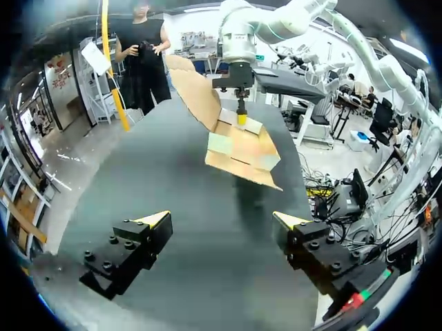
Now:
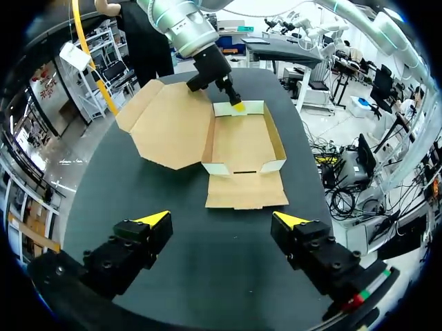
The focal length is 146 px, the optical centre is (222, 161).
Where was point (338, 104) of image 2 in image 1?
[337, 138]
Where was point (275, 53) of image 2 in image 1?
[281, 87]
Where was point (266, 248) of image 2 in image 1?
[260, 266]
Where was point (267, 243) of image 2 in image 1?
[261, 262]
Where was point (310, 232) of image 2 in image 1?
on the gripper
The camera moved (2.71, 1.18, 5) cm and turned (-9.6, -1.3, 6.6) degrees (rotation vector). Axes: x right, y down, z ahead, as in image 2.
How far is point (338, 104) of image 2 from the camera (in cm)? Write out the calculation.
Match in image 1: (337, 138)
Lens distortion: too large to triangulate
Depth ~ 160.0 cm
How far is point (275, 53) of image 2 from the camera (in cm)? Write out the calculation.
Match in image 1: (281, 87)
Lens distortion: too large to triangulate
Depth ~ 94.3 cm
